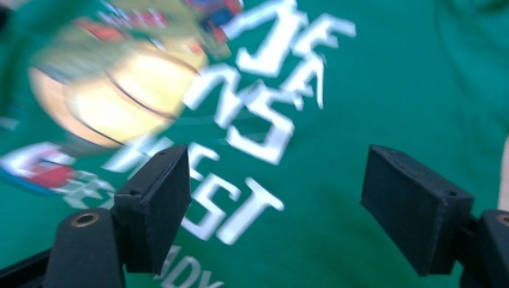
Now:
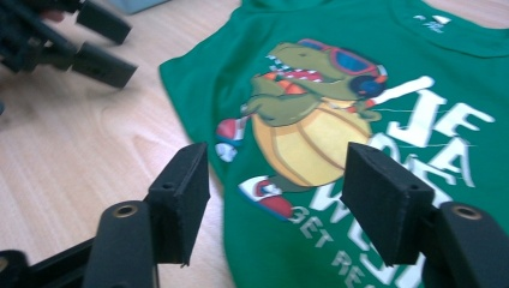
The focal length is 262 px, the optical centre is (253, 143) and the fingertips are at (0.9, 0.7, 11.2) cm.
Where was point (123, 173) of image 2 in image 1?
out of view
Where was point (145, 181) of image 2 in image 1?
out of view
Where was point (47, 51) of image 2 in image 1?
out of view
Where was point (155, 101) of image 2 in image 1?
out of view
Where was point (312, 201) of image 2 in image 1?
[109, 160]
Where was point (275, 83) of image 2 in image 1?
[90, 33]
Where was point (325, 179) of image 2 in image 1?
[139, 131]
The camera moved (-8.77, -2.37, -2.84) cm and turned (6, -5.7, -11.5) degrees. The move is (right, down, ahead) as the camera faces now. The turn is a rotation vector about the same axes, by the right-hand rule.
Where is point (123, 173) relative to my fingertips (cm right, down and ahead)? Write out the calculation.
In image 1: out of view, so can't triangulate
Estimated depth: about 16.8 cm
Right of the camera: about -8.5 cm
Down from the camera: about 1.9 cm
Offset = (right, down, depth) - fingertips = (-8.5, 1.9, 16.8) - (0.9, 0.7, 11.2) = (-9.4, 1.2, 5.6) cm
Between the fingers? no
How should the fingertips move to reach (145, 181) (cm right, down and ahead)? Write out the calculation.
In image 1: out of view, so can't triangulate
Estimated depth: about 16.4 cm
Right of the camera = (x - centre x) * depth / focal length = (145 - 253) * 16.4 / 262 = -6.8 cm
Down from the camera = (y - centre y) * depth / focal length = (181 - 143) * 16.4 / 262 = 2.4 cm
Offset = (right, down, depth) - fingertips = (-6.8, 2.4, 16.4) - (0.9, 0.7, 11.2) = (-7.7, 1.7, 5.2) cm
Between the fingers? no
